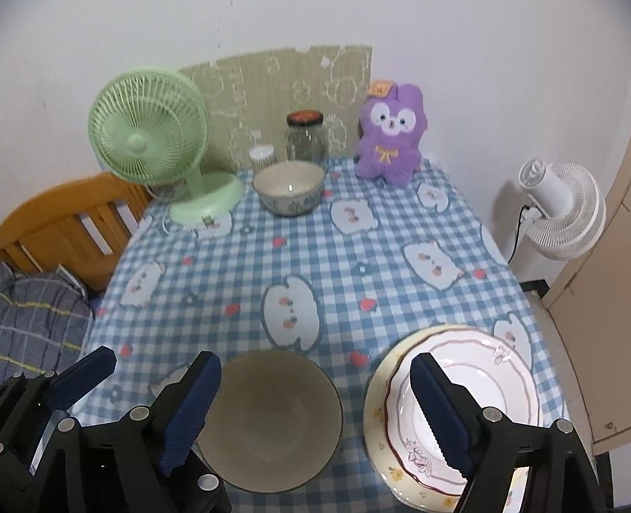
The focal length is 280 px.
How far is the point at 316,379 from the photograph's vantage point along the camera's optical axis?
232mm

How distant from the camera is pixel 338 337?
33.8 centimetres

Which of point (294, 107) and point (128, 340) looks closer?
point (128, 340)

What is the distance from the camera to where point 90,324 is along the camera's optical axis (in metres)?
0.679

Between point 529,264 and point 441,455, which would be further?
point 529,264

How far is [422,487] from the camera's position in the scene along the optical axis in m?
0.172

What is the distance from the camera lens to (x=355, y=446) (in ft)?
0.798

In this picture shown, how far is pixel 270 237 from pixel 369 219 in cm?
17.5

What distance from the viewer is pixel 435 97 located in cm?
53.5

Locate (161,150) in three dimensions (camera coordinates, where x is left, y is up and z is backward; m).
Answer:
(0.232, 0.166, -0.361)

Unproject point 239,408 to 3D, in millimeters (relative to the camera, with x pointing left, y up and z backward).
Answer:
(72, -140, -229)

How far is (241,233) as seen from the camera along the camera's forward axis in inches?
19.11

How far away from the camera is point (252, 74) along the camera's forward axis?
484mm

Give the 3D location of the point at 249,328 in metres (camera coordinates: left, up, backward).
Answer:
(0.087, -0.094, -0.354)

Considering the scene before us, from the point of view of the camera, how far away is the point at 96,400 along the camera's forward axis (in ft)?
0.894

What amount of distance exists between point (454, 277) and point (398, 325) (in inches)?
5.11

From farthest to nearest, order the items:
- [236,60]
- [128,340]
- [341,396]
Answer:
1. [236,60]
2. [128,340]
3. [341,396]

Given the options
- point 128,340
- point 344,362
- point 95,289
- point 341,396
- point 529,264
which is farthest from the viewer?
point 529,264

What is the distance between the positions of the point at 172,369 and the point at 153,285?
16.7 centimetres

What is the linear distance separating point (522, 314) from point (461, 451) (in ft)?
1.253

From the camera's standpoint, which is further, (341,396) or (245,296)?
(245,296)

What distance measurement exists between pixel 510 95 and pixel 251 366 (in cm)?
81.0

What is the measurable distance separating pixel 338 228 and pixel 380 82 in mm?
332
